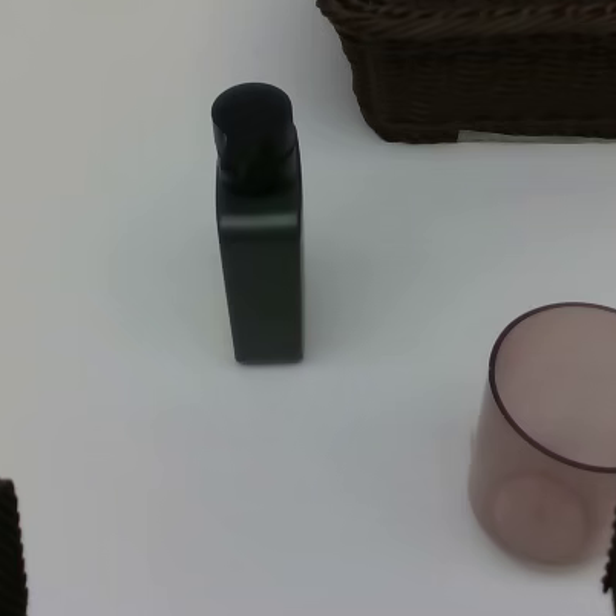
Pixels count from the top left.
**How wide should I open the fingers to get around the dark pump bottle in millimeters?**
about 31 millimetres

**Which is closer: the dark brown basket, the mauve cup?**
the mauve cup

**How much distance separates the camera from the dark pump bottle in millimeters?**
about 348 millimetres

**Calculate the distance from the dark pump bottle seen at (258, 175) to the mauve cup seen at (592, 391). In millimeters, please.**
about 149 millimetres

